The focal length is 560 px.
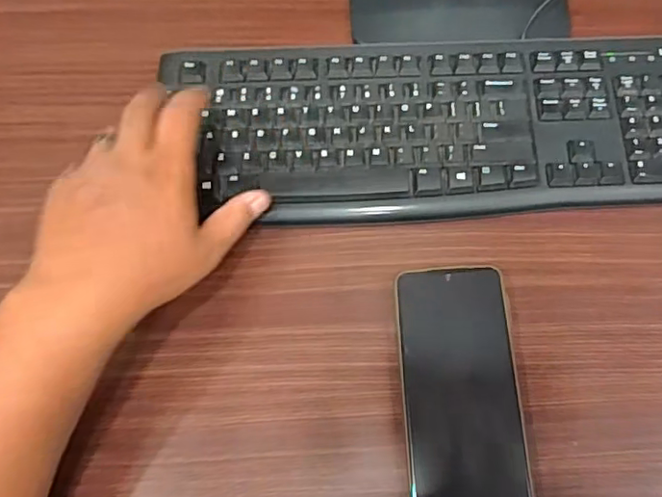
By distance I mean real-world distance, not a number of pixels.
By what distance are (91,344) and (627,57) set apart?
1.434 feet

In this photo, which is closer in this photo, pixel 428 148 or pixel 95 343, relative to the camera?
pixel 95 343

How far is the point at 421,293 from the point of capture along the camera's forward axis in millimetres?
384

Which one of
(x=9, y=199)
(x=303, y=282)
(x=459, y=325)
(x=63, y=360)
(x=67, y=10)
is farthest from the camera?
(x=67, y=10)

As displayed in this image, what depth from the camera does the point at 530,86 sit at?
43.1 centimetres

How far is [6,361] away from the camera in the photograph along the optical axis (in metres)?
0.313

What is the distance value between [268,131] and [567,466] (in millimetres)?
320

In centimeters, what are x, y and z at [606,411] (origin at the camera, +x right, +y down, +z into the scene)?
(18.4, 10.9, 34.9)

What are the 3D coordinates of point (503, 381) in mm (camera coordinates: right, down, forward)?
(113, 88, 353)

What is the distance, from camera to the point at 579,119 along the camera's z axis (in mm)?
416

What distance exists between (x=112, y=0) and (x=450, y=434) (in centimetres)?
46.3

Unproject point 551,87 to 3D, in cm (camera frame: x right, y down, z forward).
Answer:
(17.5, -12.8, 42.9)

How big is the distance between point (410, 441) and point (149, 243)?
0.650 feet

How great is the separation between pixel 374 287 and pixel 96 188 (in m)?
0.183

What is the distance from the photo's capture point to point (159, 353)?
40.3 cm

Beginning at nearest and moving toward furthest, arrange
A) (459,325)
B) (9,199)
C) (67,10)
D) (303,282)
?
(459,325)
(303,282)
(9,199)
(67,10)

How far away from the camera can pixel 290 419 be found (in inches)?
14.84

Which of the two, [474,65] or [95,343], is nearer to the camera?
[95,343]

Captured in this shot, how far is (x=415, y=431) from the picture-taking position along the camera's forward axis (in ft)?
1.151

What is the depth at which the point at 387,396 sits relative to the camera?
0.374m

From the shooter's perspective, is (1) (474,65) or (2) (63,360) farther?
(1) (474,65)

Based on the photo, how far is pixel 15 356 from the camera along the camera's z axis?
313 millimetres

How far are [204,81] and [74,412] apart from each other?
261 millimetres
